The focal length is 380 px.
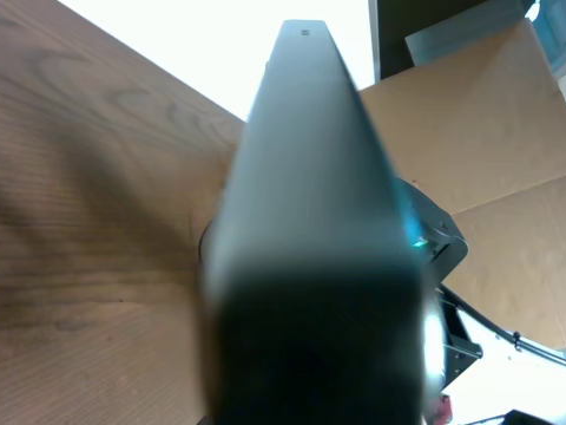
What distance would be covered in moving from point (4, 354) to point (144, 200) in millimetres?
240

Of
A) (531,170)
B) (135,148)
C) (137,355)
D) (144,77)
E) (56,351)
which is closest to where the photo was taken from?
(56,351)

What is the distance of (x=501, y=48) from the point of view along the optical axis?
96.7 cm

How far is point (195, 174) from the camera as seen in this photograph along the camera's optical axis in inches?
24.97

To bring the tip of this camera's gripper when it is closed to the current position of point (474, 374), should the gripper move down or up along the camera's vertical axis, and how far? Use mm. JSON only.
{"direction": "down", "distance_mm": 87}

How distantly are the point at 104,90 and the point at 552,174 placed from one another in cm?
102.4

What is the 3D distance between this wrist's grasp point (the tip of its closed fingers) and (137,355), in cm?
32.5

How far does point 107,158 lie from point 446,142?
0.862m

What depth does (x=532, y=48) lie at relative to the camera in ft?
3.109

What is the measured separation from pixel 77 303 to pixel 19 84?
0.203 metres

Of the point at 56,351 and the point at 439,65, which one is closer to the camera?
the point at 56,351

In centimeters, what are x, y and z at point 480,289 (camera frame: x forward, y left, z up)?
(98.5, -52.8, -20.6)

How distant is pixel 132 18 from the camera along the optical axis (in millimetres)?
529

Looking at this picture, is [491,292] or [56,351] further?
[491,292]

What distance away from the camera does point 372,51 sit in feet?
2.895

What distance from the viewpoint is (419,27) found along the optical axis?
1019 millimetres

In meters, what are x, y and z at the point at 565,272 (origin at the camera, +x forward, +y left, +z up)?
(0.932, -0.729, -0.154)

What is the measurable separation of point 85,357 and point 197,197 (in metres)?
0.328

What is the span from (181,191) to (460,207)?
0.759 meters

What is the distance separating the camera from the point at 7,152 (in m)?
0.319

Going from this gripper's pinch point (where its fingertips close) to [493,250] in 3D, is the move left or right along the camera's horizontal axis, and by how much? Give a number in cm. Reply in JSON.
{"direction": "right", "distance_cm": 55.5}

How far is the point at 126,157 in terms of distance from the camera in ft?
1.548

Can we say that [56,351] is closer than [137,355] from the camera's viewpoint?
Yes

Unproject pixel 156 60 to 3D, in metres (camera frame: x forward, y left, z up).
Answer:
(0.643, 0.207, 0.249)

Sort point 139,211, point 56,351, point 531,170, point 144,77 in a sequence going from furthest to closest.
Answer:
point 531,170
point 144,77
point 139,211
point 56,351

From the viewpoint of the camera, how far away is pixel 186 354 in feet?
1.447

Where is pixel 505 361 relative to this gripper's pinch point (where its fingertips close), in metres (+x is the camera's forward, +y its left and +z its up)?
(0.192, -0.169, -0.083)
